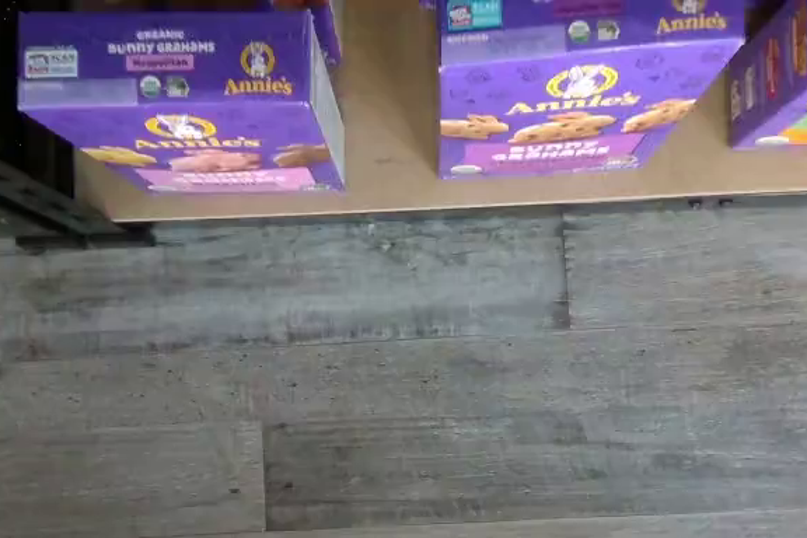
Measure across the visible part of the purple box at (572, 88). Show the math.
True size ≈ 13.9 cm
Opposite edges: (442, 88), (705, 88)
Size in the image = 705 − 442 = 263 px
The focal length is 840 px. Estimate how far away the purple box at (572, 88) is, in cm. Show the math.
Distance from the camera = focal length × true size ÷ size in the image = 840 × 13.9 ÷ 263 = 44.4 cm
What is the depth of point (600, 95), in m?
0.435
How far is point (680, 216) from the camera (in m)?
0.647
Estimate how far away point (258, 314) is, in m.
0.660
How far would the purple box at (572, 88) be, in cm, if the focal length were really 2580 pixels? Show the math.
Distance from the camera = focal length × true size ÷ size in the image = 2580 × 13.9 ÷ 263 = 136.4 cm
